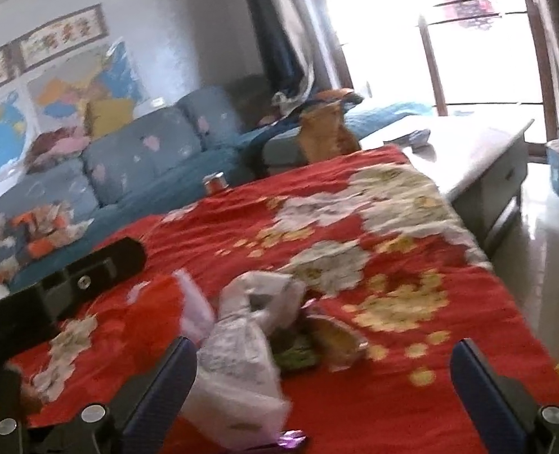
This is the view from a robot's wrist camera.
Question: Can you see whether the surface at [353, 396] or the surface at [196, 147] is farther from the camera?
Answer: The surface at [196, 147].

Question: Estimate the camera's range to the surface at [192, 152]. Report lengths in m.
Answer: 2.75 meters.

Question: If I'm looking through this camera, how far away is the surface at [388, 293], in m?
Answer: 0.32 meters.

